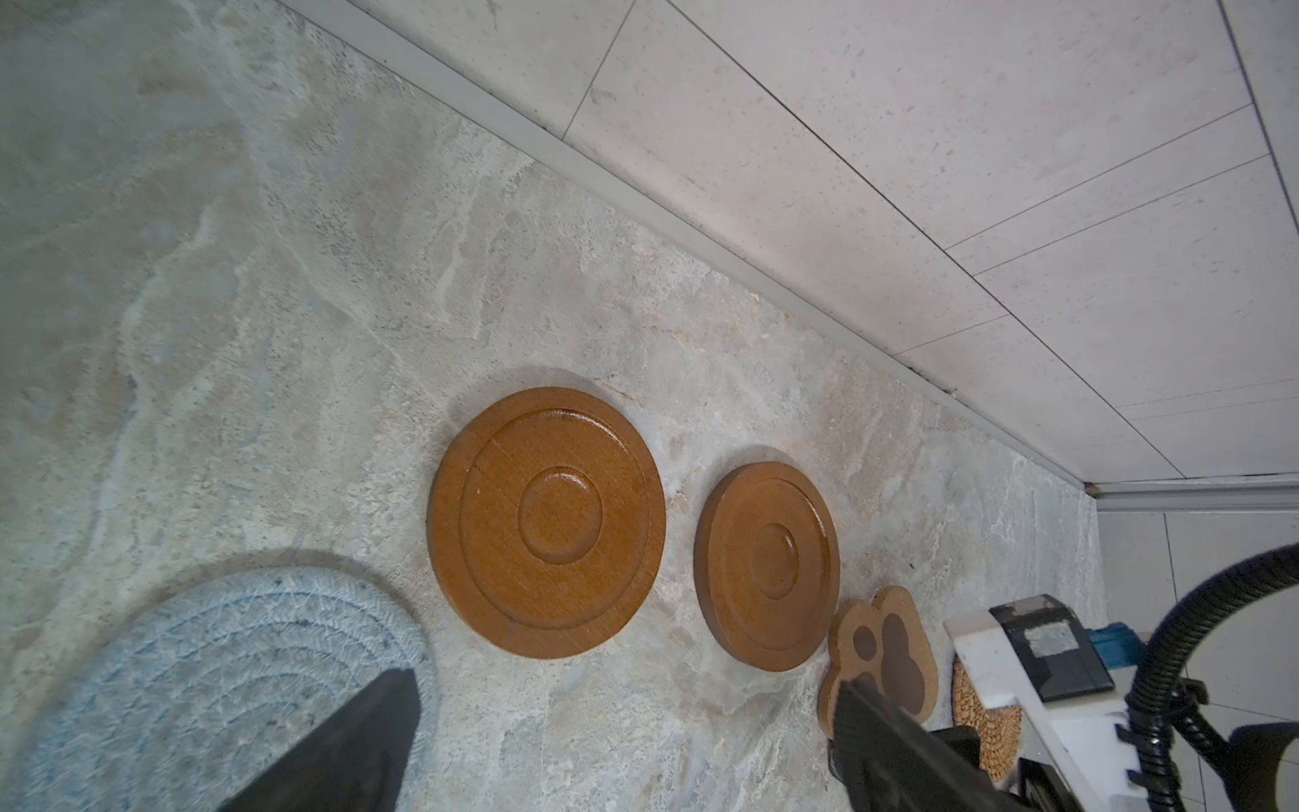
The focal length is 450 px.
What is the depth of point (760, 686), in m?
0.260
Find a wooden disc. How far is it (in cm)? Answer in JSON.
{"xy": [548, 514], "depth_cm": 20.2}
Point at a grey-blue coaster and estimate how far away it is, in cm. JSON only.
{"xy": [237, 664], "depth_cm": 14.9}
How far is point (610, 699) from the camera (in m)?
0.213
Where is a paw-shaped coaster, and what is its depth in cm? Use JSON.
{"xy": [881, 649], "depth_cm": 30.9}
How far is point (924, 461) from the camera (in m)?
0.384
